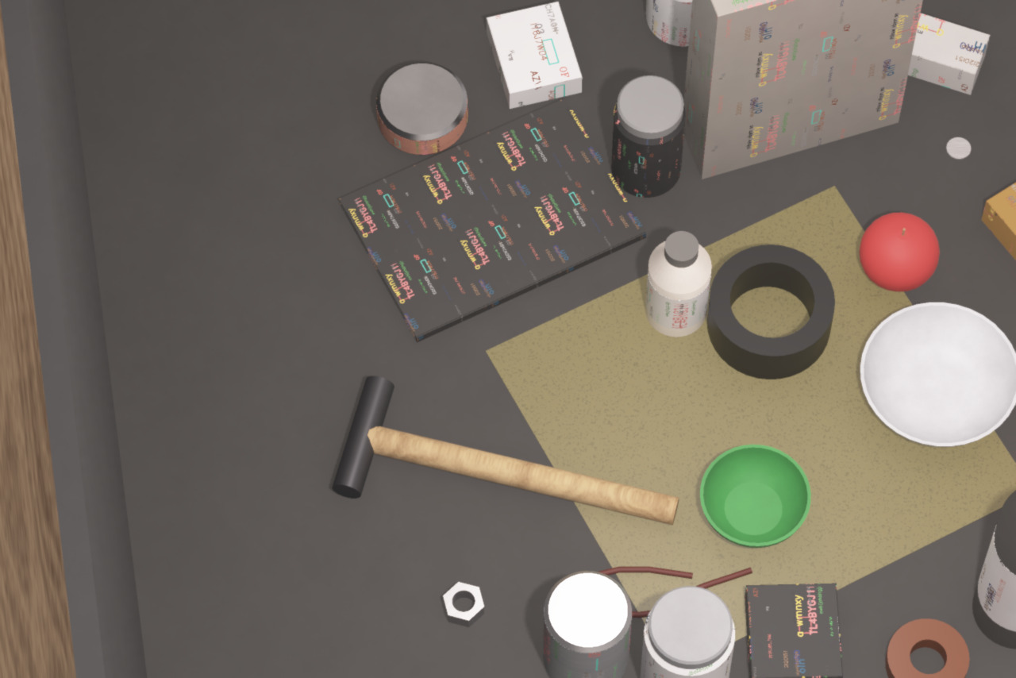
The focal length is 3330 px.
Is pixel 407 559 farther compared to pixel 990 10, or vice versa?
pixel 990 10

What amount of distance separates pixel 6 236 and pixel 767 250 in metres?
1.359

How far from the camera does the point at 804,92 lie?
3.016 m

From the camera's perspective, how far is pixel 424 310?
3.030 metres

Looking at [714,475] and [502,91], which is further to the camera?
[502,91]

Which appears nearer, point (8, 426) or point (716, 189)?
point (716, 189)

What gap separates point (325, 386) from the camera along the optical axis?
3008mm

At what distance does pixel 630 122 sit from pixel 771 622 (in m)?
0.467

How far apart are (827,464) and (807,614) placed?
0.158 metres

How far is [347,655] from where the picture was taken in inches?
113.88

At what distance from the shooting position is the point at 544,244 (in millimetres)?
3060

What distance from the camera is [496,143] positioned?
10.197 feet

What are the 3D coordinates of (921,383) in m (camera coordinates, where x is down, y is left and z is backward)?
(0.040, -0.373, -3.002)

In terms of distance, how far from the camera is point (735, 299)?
9.980ft

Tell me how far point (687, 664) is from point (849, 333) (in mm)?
423

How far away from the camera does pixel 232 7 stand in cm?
318.8

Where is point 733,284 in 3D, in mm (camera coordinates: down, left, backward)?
(-49, -202, -2998)
